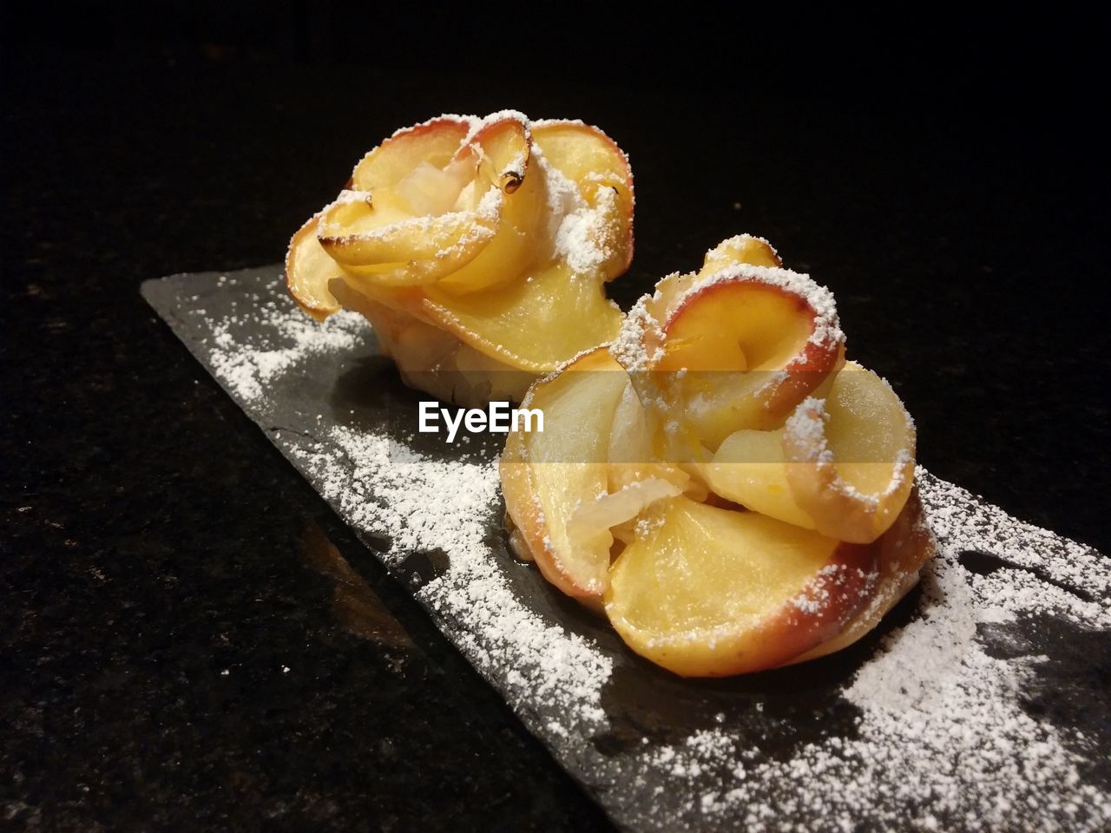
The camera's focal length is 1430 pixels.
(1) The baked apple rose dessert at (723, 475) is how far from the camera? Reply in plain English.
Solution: The distance between the camera and the baked apple rose dessert at (723, 475) comes out to 24.9 cm.
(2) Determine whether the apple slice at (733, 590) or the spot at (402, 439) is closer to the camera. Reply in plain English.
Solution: Of the two, the apple slice at (733, 590) and the spot at (402, 439), the one nearest the camera is the apple slice at (733, 590).
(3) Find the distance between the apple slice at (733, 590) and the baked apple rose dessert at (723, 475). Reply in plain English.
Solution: Between the apple slice at (733, 590) and the baked apple rose dessert at (723, 475), the distance is 2.0 cm.
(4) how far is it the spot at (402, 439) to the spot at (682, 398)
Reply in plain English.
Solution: A string stretched from the spot at (402, 439) to the spot at (682, 398) would measure 8.4 cm.
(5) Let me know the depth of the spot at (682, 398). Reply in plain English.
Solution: The spot at (682, 398) lies at roughly 26.0 cm from the camera.
